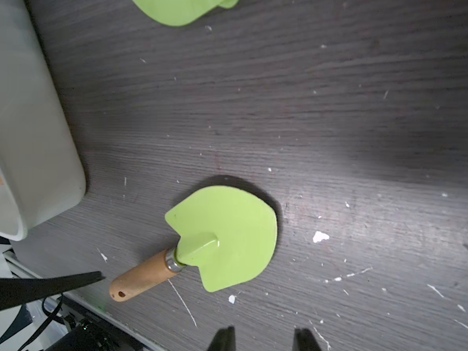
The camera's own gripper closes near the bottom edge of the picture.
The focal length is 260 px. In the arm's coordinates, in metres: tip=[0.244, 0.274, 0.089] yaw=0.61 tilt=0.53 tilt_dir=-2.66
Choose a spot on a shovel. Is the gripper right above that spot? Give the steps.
Shovel: at (224, 222)
Going straight down, the gripper lands at: (336, 236)
Offset right in the picture ≈ -0.078 m
Offset up in the picture ≈ -0.008 m, after correcting for the viewing angle (in raw pixels, the point is above the landing spot)
Picture right, in the arm's axes = (cos(yaw), sin(yaw)) = (cos(0.61), sin(0.61)) = (0.820, 0.573)
Picture up, in the arm's axes = (-sin(yaw), cos(yaw)) = (-0.573, 0.820)
Move = offset right · picture right + offset up · picture up = -0.078 · (0.820, 0.573) + (-0.008) · (-0.573, 0.820) = (-0.059, -0.051) m
Target = tip + move = (0.244, 0.274) + (-0.059, -0.051) = (0.185, 0.223) m
Length of the move = √((-0.059)² + (-0.051)²) = 0.078 m
Lined up (within 0.02 m)? 0.078 ≥ 0.02, so no
